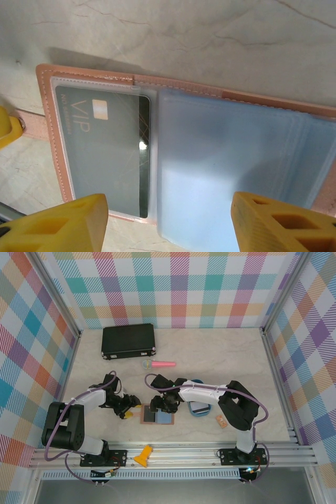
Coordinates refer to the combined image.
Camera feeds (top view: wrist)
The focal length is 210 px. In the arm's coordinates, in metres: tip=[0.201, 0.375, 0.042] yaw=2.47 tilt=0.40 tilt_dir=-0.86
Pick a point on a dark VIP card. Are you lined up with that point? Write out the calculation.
Dark VIP card: at (107, 150)
Going straight down, the gripper lands at: (181, 182)
Gap right in the image ≈ -0.044 m
Gap up in the image ≈ 0.011 m
Image right, in the arm's axes = (cos(yaw), sin(yaw)) = (cos(2.47), sin(2.47)) = (-0.783, 0.622)
Image up, in the arm's axes = (-sin(yaw), cos(yaw)) = (-0.622, -0.783)
Move = gap right × image right + gap up × image up = -0.044 × (-0.783, 0.622) + 0.011 × (-0.622, -0.783) = (0.028, -0.036) m
Target = tip + move = (0.201, 0.375) + (0.028, -0.036) = (0.229, 0.339) m
Distance to move = √(0.028² + (-0.036)²) = 0.046 m
Lined up (within 0.02 m)? 0.046 ≥ 0.02, so no
